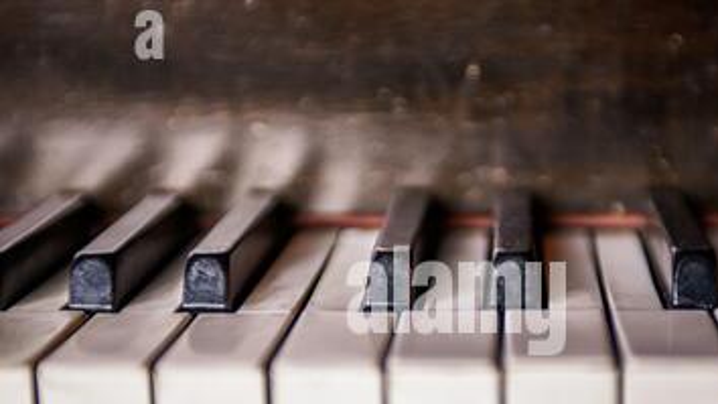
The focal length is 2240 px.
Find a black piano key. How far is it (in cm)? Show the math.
Location: (128, 252)
Opposite edges: (69, 305), (185, 204)
Apparent size = √((185 - 69)² + (305 - 204)²) = 154 px
Physical size ≈ 3.5 cm
Depth = focal length · physical size / apparent size = 2240 · 3.5 / 154 = 50.9 cm
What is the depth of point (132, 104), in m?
0.55
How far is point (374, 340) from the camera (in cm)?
46.8
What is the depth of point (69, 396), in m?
0.45
